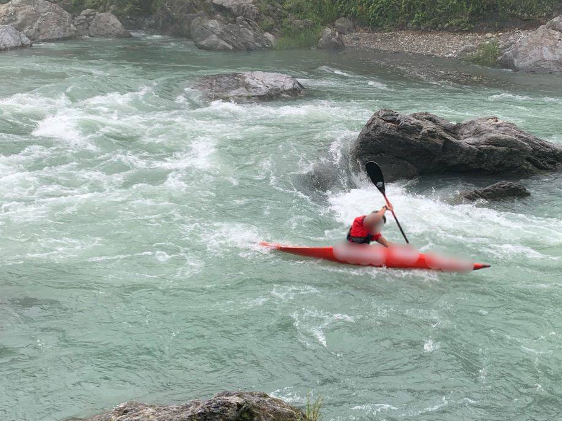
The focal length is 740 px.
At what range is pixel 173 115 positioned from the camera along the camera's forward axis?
16.0m

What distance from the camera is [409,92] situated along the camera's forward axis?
60.2ft

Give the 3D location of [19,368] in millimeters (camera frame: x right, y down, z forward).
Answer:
(-2305, 1403, 6882)

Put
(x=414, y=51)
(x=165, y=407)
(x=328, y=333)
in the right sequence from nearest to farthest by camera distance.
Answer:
(x=165, y=407) → (x=328, y=333) → (x=414, y=51)

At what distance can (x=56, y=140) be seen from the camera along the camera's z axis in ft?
46.3

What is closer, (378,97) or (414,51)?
(378,97)

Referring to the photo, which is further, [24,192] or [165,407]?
[24,192]

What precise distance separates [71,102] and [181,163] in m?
4.67

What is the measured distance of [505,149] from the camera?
11.6 m

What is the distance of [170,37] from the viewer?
26517mm

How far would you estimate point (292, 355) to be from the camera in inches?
276

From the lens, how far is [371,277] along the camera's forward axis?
341 inches

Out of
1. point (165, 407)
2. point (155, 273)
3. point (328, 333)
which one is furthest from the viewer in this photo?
point (155, 273)

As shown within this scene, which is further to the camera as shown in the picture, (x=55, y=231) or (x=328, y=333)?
(x=55, y=231)

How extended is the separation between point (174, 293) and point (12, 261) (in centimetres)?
216

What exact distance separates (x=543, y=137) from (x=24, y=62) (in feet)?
44.9

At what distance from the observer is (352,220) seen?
1056 cm

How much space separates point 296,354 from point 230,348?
0.63 metres

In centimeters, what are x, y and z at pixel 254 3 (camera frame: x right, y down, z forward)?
(-90, -738, 2650)

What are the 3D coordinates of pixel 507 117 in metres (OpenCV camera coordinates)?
(4.84, -1.99, 15.44)

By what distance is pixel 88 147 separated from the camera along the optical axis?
13715 millimetres

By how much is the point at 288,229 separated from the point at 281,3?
60.5 ft

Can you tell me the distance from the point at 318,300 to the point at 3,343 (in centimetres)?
311
